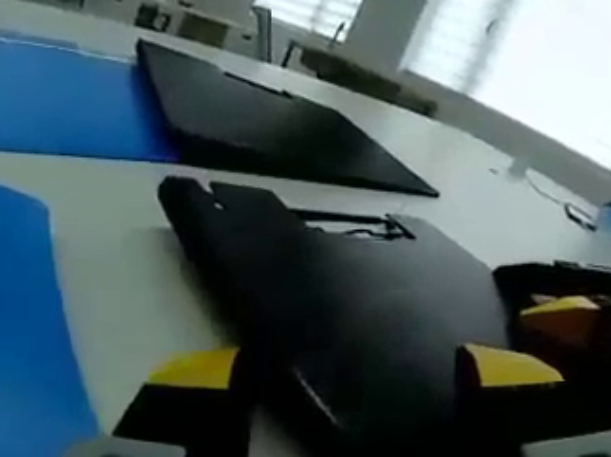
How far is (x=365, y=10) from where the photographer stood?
2905mm

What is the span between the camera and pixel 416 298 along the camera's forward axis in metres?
0.193

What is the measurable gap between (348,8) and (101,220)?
347.1 cm

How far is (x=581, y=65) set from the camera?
173.7 cm

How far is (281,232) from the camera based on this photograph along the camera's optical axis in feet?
0.625

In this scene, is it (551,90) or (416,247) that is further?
(551,90)

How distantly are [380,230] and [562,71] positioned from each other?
2.285 metres

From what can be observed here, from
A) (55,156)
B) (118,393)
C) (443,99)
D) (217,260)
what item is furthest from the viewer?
(443,99)

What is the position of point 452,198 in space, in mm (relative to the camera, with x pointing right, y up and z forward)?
(182, 35, 475)

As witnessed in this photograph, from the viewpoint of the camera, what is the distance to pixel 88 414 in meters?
0.092

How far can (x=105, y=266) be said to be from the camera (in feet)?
0.497

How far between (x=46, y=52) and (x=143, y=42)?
0.118m

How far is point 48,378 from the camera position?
0.299ft

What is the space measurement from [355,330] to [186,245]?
7.6cm

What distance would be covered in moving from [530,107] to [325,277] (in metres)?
2.367

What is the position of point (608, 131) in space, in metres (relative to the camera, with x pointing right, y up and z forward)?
(1.632, 0.470, 1.670)

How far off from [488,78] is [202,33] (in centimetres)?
249.7

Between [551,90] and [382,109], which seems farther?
[551,90]

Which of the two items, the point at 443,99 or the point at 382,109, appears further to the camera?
the point at 443,99

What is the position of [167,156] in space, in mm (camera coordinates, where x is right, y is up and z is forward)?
(-96, 46, 262)

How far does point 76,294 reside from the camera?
5.16 inches

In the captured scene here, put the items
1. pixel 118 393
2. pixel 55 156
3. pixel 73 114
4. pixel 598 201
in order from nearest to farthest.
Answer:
pixel 118 393, pixel 55 156, pixel 73 114, pixel 598 201

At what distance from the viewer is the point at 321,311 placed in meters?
0.151
